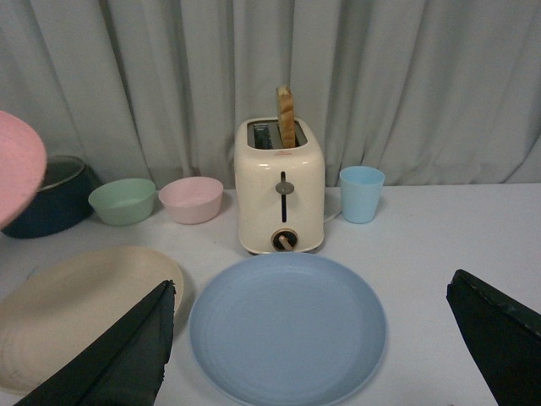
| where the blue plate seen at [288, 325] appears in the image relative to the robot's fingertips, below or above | below |
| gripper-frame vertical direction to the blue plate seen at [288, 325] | down |
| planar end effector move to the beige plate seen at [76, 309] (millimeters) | left: 257 and down: 256 |
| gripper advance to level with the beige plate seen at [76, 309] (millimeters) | 227 |
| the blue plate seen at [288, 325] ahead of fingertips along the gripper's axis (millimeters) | 199 |
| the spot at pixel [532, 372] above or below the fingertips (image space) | below |
